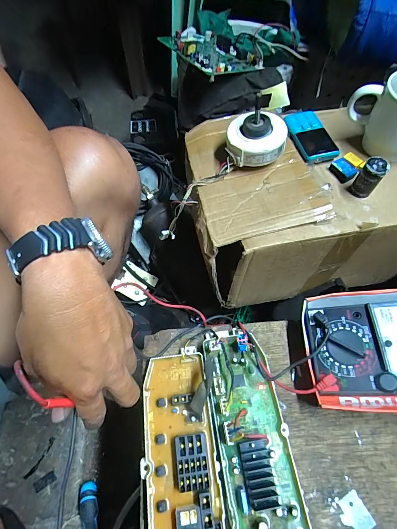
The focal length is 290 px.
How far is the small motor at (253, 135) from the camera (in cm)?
43.3
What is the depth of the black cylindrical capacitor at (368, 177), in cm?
40.4
